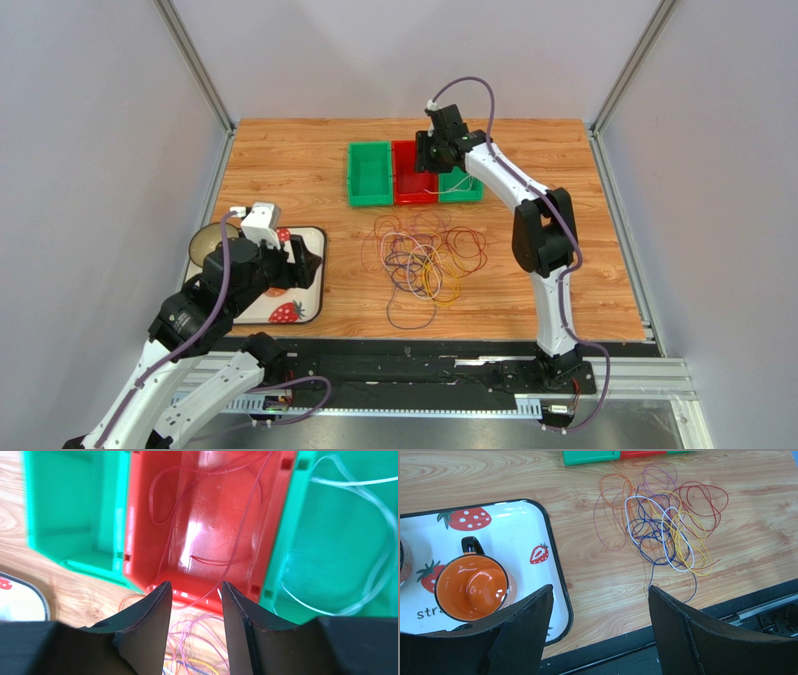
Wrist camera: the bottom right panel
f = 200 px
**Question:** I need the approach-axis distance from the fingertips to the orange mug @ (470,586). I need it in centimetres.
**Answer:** 10.0

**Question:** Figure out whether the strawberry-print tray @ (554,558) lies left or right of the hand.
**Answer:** left

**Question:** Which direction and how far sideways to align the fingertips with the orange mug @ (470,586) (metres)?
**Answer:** left: 0.215

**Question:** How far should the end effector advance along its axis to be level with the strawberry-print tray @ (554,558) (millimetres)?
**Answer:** 165

